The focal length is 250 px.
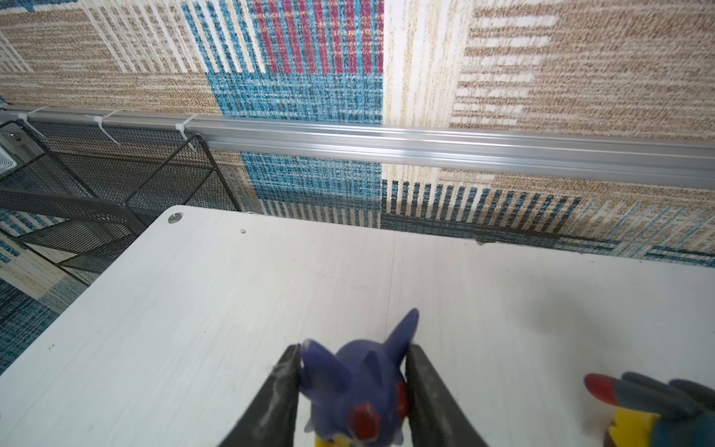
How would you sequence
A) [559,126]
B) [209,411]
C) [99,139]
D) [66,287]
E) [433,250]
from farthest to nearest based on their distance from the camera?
[66,287] > [99,139] > [559,126] > [433,250] > [209,411]

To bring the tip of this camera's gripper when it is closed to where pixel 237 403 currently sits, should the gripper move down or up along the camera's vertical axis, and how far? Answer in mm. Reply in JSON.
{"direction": "down", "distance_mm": 47}

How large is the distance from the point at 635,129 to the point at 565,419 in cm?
26.5

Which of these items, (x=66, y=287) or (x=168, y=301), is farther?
(x=66, y=287)

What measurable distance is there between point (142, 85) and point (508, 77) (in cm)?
43.4

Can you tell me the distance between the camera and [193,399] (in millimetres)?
146

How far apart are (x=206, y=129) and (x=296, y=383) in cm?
32.4

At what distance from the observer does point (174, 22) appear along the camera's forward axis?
0.27 metres

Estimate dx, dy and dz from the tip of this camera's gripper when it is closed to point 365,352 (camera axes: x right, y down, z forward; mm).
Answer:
(5, -6, -5)

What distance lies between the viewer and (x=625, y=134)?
247mm

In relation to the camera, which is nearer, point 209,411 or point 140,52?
point 209,411

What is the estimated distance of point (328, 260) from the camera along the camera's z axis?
0.679 feet

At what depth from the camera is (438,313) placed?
172 millimetres

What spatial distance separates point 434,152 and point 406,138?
3.3 cm

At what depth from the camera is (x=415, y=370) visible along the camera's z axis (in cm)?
8.0

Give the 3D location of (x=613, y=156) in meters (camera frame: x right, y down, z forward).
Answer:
(0.238, -0.055, 0.230)

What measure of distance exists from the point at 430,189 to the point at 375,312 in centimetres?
21.6

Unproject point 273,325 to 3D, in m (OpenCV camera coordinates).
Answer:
(-0.055, 0.067, 0.173)

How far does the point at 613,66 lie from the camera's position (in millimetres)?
214

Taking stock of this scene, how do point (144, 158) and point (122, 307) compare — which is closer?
point (122, 307)

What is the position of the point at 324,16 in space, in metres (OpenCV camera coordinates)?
(-0.027, -0.178, 0.235)

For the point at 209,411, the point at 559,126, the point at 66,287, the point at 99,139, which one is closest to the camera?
the point at 209,411

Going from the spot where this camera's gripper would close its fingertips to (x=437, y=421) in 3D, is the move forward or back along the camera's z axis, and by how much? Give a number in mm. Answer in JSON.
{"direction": "back", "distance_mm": 35}

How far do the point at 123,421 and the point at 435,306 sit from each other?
0.641 feet

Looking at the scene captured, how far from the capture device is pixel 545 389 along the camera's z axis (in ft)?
0.46

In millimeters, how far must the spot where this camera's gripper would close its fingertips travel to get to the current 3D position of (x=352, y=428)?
21

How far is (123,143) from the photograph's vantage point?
0.36m
